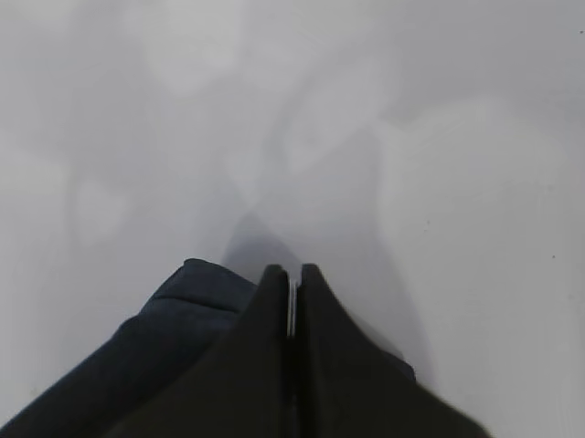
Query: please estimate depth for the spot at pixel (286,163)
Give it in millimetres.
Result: ~261 millimetres.
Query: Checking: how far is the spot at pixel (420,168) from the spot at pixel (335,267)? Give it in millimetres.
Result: ~69 millimetres.
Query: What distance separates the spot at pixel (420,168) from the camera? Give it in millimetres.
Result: ~229 millimetres.
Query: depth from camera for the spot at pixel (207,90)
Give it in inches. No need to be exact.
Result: ~11 inches.
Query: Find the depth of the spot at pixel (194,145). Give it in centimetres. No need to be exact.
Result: ~29 centimetres.
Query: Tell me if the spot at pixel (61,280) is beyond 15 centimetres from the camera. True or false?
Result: True.
